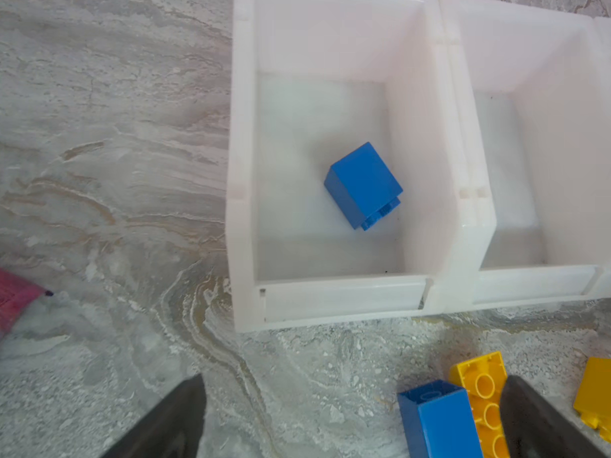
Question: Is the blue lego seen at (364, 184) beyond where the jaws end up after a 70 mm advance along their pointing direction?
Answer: yep

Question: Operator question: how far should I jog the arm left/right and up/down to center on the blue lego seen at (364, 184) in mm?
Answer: right 7; up 3

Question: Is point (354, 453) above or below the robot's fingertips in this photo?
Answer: below

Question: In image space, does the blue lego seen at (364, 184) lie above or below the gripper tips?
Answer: above

